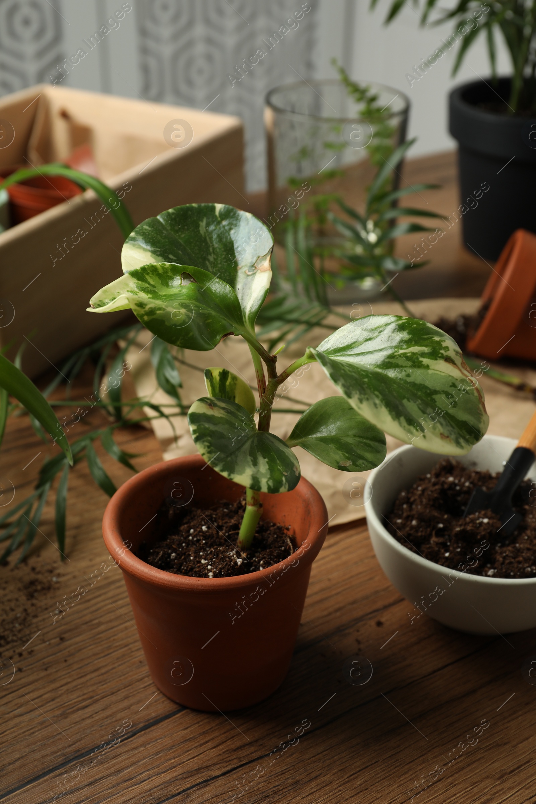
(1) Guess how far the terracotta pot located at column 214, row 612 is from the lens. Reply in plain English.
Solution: The terracotta pot located at column 214, row 612 sits about 49.4 centimeters away.
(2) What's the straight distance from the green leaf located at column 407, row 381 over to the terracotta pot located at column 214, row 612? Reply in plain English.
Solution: Close to 14.4 centimeters.
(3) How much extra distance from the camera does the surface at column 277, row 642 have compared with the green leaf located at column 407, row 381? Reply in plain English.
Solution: 8.4 centimeters.
